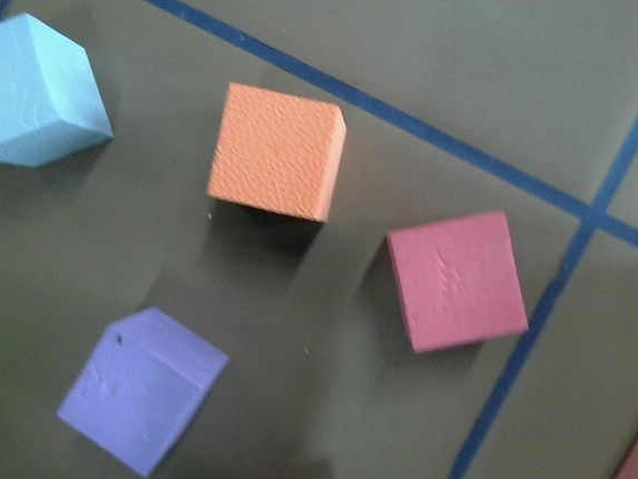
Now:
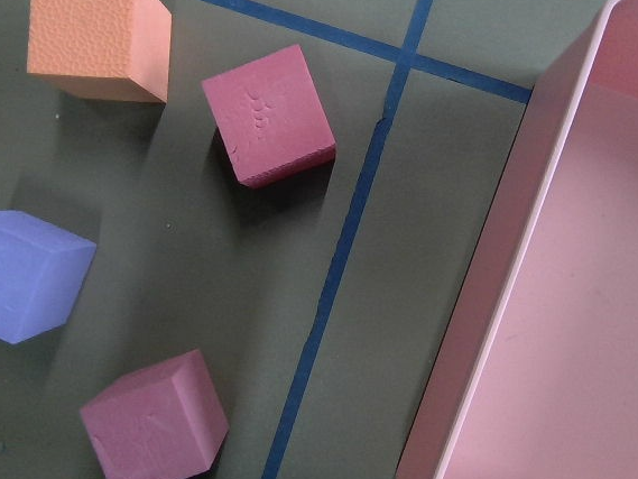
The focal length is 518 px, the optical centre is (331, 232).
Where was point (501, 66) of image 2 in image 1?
out of view
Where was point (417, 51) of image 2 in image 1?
[607, 211]
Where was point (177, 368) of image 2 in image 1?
out of view
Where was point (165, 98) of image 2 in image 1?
[326, 218]
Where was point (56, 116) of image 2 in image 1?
[208, 214]
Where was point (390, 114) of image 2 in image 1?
[566, 275]
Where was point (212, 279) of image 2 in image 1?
[342, 415]
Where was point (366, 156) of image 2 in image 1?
[531, 314]
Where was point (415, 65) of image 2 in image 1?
[601, 225]
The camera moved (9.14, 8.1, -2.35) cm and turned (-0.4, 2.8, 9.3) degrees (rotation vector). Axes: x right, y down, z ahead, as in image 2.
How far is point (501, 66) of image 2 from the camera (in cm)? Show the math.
In image 1: out of view, so can't triangulate
Depth ~ 34.7 cm
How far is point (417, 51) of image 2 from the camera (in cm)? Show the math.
In image 1: (607, 211)
Lens distortion: small
Without the rotation = (607, 211) rotated by (0.4, -2.8, -9.3) degrees = (568, 167)
Shift in x = 568 - 417 = 151 px
Pixels from centre = 568 - 331 = 237 px
Depth = (focal length * move right - pixels from centre * move ahead) / shift = (518 * 9.14 - 237 * (-2.35)) / 151 = (4734.52 - (-556.95)) / 151 = 5291.47 / 151 = 35.0 cm
